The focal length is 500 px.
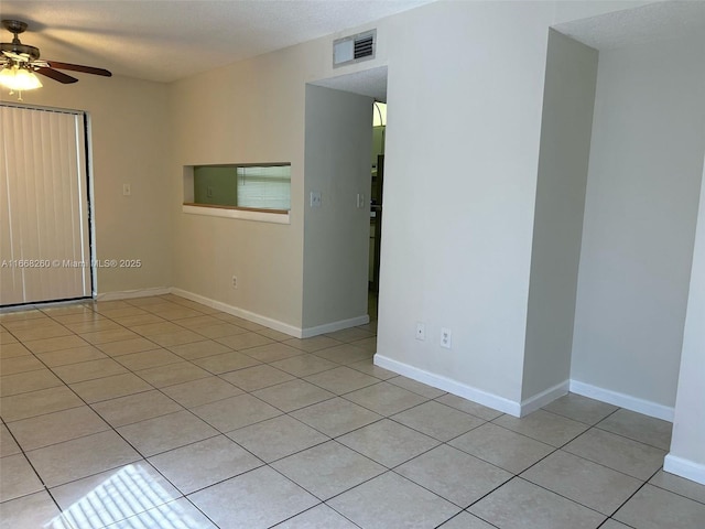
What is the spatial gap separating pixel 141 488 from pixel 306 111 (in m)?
2.92

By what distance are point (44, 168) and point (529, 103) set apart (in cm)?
463

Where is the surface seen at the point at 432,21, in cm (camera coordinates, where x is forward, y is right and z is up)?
(305, 49, 148)

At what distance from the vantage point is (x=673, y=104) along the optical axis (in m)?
2.69

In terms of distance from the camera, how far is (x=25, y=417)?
2.67 metres

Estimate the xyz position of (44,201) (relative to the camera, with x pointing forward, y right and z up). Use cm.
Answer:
(502, -308, 63)

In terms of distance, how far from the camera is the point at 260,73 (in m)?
4.36

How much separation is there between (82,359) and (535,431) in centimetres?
307

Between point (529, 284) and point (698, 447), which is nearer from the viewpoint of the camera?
point (698, 447)

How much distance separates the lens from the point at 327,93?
13.4 ft

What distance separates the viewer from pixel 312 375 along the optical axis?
3.39 m

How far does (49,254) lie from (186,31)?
9.30 feet

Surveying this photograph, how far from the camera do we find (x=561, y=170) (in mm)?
2828

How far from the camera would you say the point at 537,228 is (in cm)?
271

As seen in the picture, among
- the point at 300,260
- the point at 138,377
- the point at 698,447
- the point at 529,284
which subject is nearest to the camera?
the point at 698,447

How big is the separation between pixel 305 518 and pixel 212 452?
67 centimetres

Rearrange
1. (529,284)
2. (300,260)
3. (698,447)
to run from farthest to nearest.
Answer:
(300,260) → (529,284) → (698,447)

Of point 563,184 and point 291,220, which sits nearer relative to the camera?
point 563,184

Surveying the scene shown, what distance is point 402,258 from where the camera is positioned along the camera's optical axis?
3.38m

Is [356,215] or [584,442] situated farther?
[356,215]

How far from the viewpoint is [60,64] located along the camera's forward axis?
3.46 metres

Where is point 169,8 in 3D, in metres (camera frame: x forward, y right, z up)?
(3.22, -1.18, 1.65)

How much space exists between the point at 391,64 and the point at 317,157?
41.9 inches
